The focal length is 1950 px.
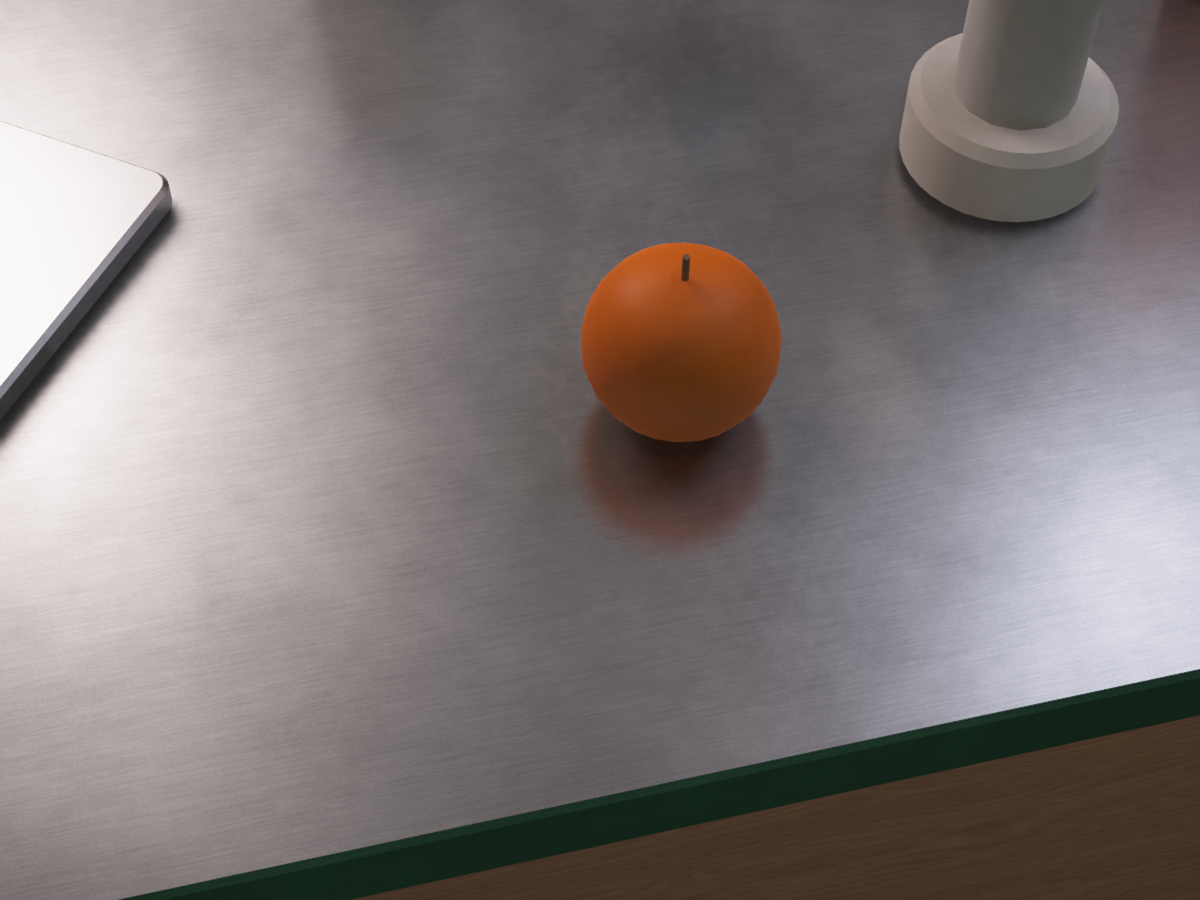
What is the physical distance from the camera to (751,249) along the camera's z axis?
725mm

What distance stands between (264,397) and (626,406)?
0.132 m

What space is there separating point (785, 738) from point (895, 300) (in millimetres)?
189

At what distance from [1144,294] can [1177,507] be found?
0.318ft

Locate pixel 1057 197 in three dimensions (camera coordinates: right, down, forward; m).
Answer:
(0.170, -0.094, 0.724)

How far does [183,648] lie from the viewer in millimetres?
615

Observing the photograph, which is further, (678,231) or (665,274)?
(678,231)

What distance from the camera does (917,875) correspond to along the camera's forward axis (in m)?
1.479

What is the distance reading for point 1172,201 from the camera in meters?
0.743

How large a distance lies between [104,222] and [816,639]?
0.303m

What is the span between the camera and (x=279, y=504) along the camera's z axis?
2.133ft

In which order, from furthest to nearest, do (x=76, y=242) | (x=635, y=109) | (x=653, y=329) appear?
(x=635, y=109), (x=76, y=242), (x=653, y=329)

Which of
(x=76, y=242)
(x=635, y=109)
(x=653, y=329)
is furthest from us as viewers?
(x=635, y=109)

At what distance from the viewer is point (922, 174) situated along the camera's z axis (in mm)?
736

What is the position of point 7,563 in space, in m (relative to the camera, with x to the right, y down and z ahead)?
(-0.193, 0.037, 0.634)

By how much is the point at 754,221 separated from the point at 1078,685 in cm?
22.2

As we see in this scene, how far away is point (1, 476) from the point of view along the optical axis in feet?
2.152

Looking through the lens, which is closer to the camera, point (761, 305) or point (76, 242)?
point (761, 305)

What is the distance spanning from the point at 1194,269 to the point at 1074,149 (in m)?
0.064

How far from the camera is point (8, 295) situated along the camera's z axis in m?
0.691

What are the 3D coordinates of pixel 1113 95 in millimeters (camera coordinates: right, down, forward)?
(192, -133, 730)

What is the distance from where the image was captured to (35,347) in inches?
26.65
